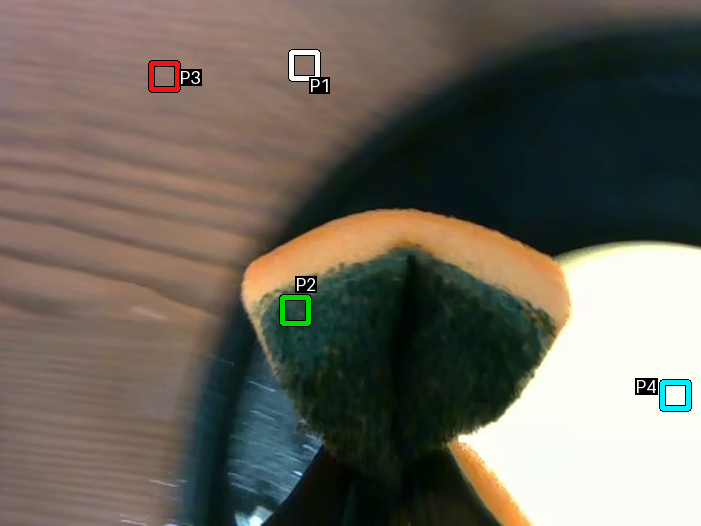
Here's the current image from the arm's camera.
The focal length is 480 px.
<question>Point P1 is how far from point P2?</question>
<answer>162 mm</answer>
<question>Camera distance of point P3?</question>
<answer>205 mm</answer>
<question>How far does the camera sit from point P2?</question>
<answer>66 mm</answer>
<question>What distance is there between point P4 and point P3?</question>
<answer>243 mm</answer>
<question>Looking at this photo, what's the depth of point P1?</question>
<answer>200 mm</answer>
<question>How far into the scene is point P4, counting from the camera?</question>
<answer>172 mm</answer>
